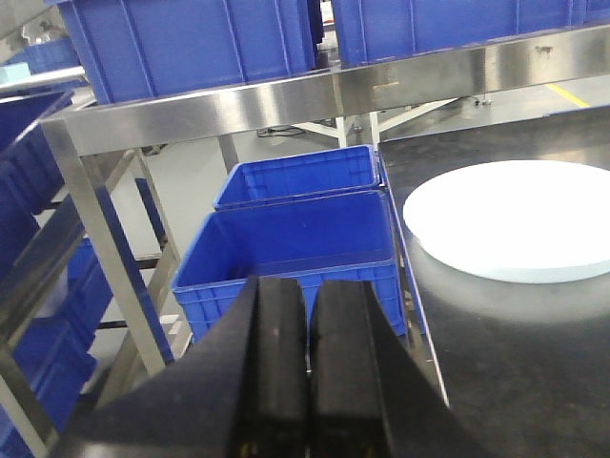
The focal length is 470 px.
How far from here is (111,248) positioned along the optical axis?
2.449 ft

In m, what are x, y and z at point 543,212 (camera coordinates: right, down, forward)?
(0.215, 0.004, 0.408)

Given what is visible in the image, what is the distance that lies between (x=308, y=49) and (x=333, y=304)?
59.4cm

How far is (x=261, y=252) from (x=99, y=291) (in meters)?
0.568

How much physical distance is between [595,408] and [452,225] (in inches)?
8.00

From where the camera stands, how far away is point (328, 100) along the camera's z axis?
61.3cm

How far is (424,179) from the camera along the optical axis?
0.512m

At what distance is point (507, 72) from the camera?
581mm

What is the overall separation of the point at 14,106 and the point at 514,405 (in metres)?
1.277

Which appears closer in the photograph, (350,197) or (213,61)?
(213,61)

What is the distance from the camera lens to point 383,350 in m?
0.084

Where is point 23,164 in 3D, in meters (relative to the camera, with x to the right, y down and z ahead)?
(-0.617, -0.097, 1.088)

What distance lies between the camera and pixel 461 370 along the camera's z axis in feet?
0.882

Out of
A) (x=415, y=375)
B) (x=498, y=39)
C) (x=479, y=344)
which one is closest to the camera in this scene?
(x=415, y=375)

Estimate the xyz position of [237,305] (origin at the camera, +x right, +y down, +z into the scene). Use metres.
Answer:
(-0.012, 0.021, 0.099)

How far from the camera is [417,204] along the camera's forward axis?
0.436 m

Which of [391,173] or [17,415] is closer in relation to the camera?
[391,173]

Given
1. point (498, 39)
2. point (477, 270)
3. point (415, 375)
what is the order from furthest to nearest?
1. point (498, 39)
2. point (477, 270)
3. point (415, 375)

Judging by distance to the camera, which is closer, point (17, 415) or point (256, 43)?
point (256, 43)

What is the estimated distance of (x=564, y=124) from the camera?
22.49 inches

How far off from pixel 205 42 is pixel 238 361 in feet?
2.019

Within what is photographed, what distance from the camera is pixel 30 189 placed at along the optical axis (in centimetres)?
110.7

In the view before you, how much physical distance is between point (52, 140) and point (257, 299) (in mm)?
664
